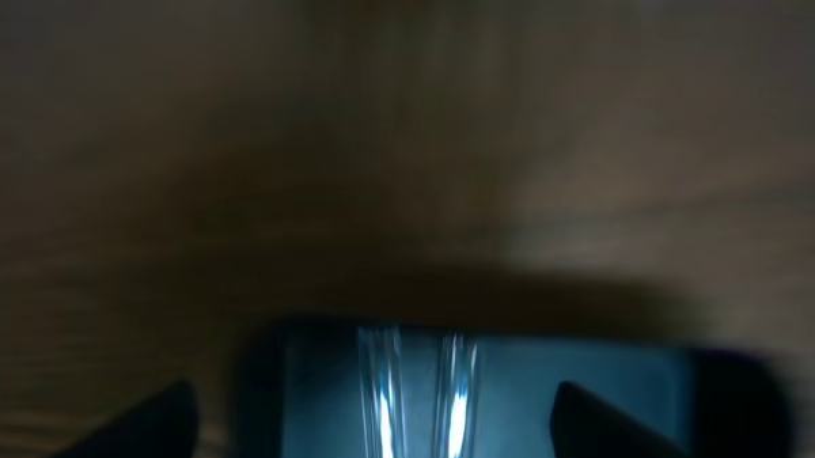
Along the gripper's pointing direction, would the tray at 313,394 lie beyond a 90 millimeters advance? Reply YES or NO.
NO
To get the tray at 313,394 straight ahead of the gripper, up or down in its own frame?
Shift down.
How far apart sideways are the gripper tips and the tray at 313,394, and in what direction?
26 millimeters left, more or less.
